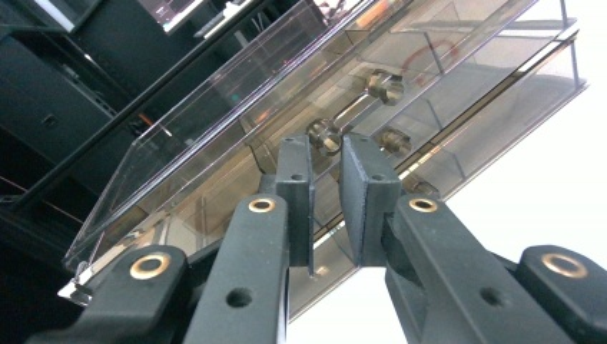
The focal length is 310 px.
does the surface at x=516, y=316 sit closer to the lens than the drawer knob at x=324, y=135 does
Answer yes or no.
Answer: yes
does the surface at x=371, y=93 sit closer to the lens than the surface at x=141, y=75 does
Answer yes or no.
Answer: yes
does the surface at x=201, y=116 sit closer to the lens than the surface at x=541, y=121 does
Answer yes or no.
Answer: no
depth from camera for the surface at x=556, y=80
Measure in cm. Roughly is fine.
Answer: approx. 15 centimeters
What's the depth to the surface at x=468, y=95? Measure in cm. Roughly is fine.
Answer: approx. 14 centimeters
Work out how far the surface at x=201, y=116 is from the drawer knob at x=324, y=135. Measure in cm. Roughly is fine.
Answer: approx. 14 centimeters
